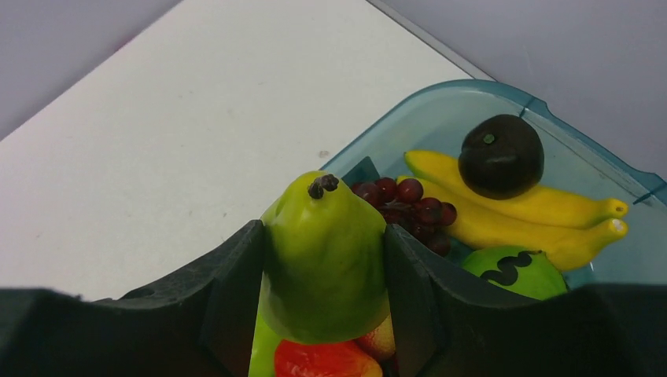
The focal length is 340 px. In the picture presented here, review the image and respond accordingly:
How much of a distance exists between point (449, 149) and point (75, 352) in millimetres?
324

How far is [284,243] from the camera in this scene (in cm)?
12.5

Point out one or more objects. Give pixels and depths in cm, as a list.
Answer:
- tray (472, 101): 30.0 cm
- green pear (324, 250): 12.1 cm
- dark round fruit (500, 155): 25.1 cm

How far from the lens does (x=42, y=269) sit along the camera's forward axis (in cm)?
41.8

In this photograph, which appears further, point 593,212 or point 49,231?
point 49,231

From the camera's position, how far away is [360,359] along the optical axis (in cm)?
22.5

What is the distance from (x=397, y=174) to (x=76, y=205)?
1.360ft

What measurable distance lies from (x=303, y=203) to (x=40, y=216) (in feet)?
1.647

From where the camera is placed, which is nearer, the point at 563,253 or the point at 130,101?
the point at 563,253

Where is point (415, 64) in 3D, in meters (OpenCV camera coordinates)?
(0.100, -0.147, 0.401)

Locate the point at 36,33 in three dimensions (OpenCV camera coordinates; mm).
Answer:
(-407, -214, 466)

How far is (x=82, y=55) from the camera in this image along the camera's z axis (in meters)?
0.521

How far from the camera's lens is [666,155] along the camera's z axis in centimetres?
29.4

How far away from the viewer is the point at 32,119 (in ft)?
1.718

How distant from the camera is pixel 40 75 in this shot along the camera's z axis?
19.86 inches

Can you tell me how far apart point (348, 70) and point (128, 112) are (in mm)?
318

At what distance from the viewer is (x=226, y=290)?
0.295ft
